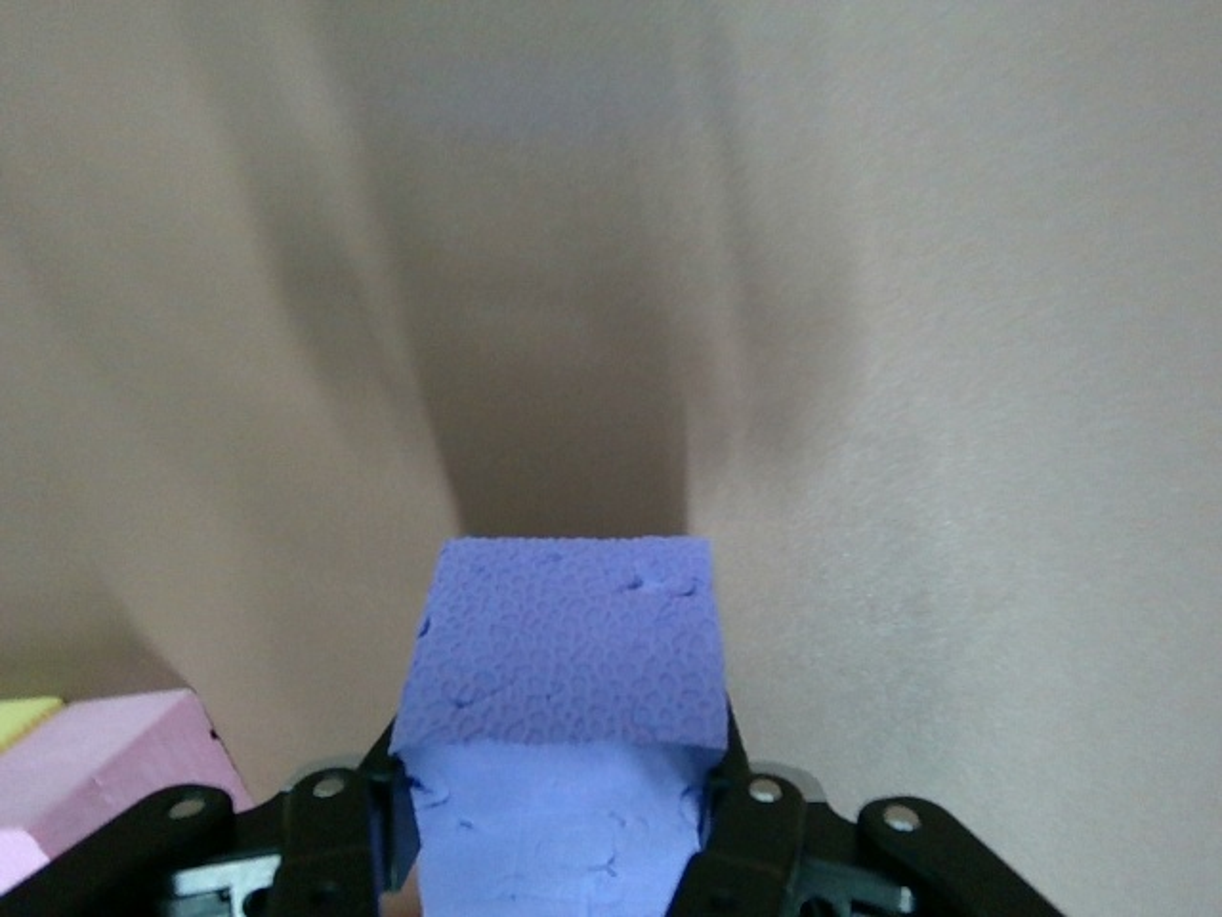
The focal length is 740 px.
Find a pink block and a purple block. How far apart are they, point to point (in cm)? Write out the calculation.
Pink block: at (107, 753), depth: about 23.5 cm
Purple block: at (558, 640), depth: about 13.7 cm
Difference across the image: about 16.4 cm
Depth difference = 23.5 - 13.7 = 9.8 cm
Total distance = sqrt(difference across the image^2 + depth difference^2) = sqrt(16.4^2 + 9.8^2) = 19.1 cm
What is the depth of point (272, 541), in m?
0.23
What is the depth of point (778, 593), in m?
0.20
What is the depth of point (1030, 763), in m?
0.21
